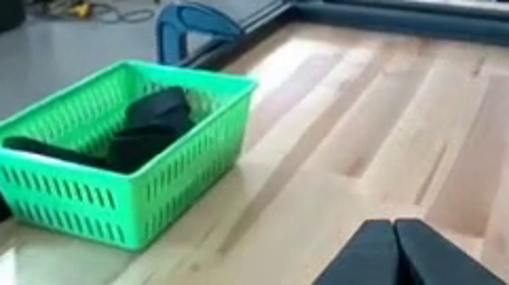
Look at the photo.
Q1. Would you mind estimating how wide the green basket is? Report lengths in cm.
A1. 16.5 centimeters

